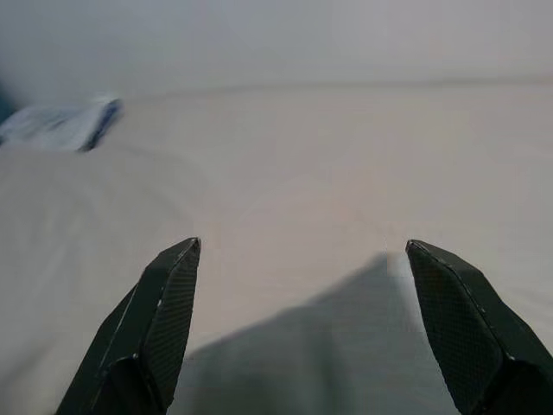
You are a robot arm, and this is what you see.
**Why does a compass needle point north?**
It lines up with Earth's magnetic field.

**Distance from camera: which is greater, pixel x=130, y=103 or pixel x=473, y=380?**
pixel x=130, y=103

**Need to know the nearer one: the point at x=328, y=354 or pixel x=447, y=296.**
pixel x=447, y=296

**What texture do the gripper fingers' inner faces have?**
Fine, grid-like texture

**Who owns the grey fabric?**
The photo doesn't show who owns it.

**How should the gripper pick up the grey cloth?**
Gently pinch a raised fold

